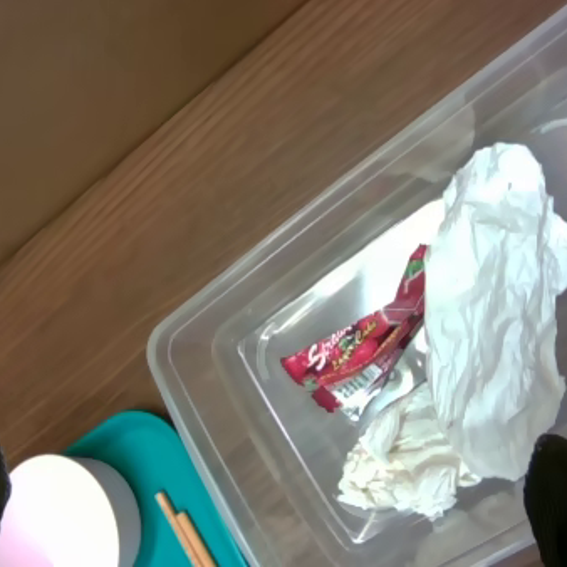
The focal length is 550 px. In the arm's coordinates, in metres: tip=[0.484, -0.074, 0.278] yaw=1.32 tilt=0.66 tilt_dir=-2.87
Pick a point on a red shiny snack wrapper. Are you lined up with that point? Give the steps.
Red shiny snack wrapper: at (366, 346)
Going straight down, the gripper lands at: (419, 371)
Gap right in the image ≈ -0.028 m
Gap up in the image ≈ 0.016 m
Image right, in the arm's axes = (cos(yaw), sin(yaw)) = (cos(1.32), sin(1.32)) = (0.248, 0.969)
Image up, in the arm's axes = (-sin(yaw), cos(yaw)) = (-0.969, 0.248)
Move = gap right · image right + gap up · image up = -0.028 · (0.248, 0.969) + 0.016 · (-0.969, 0.248) = (-0.022, -0.023) m
Target = tip + move = (0.484, -0.074) + (-0.022, -0.023) = (0.462, -0.097) m
Distance to move = √((-0.022)² + (-0.023)²) = 0.032 m
Lined up (within 0.02 m)? 0.032 ≥ 0.02, so no
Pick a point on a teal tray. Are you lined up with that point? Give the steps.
Teal tray: at (136, 443)
Going straight down, the gripper lands at: (419, 371)
Gap right in the image ≈ -0.218 m
Gap up in the image ≈ -0.064 m
Image right, in the arm's axes = (cos(yaw), sin(yaw)) = (cos(1.32), sin(1.32)) = (0.248, 0.969)
Image up, in the arm's axes = (-sin(yaw), cos(yaw)) = (-0.969, 0.248)
Move = gap right · image right + gap up · image up = -0.218 · (0.248, 0.969) + (-0.064) · (-0.969, 0.248) = (0.008, -0.227) m
Target = tip + move = (0.484, -0.074) + (0.008, -0.227) = (0.492, -0.301) m
Distance to move = √(0.008² + (-0.227)²) = 0.227 m
Lined up (within 0.02 m)? 0.227 ≥ 0.02, so no
